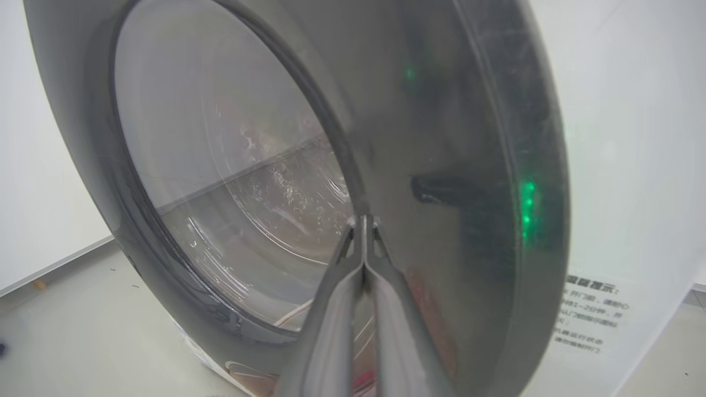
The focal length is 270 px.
Input: Let me know the depth of the surface at column 94, row 307.
A) 68.2 centimeters B) 116.2 centimeters
Output: A)
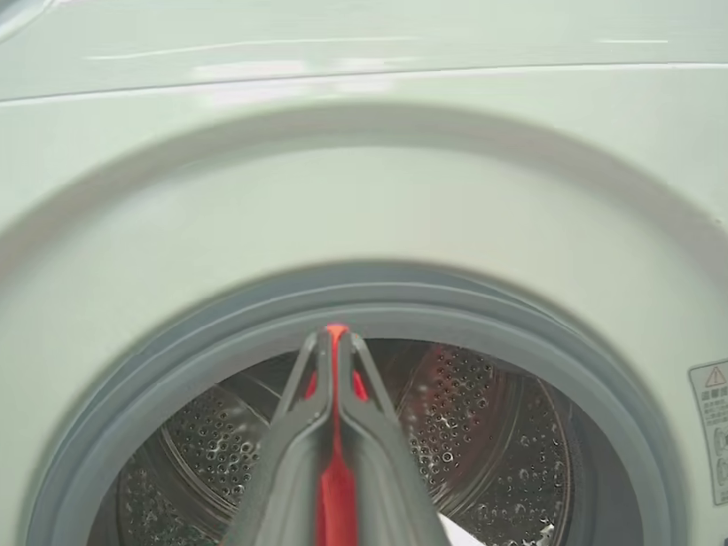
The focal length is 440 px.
Input: Let me know the depth of the surface at column 419, row 169.
A) 8.8 centimeters B) 15.4 centimeters
Output: B)
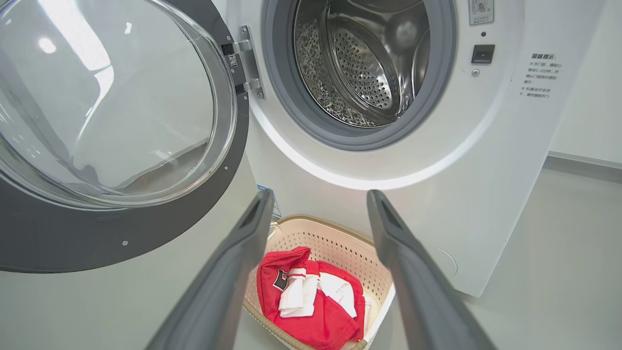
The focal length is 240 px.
Input: Let me know the depth of the surface at column 281, row 309.
A) 24.7 centimeters B) 69.6 centimeters C) 41.4 centimeters
Output: C)
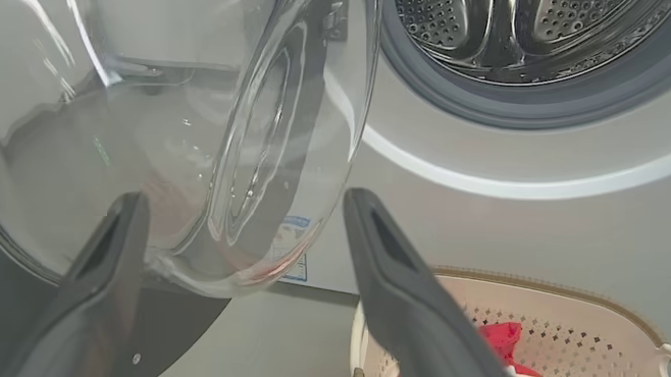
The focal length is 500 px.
Input: Let me know the depth of the surface at column 126, row 161.
A) 17.9 centimeters B) 57.5 centimeters C) 103.1 centimeters D) 32.1 centimeters
Output: A)
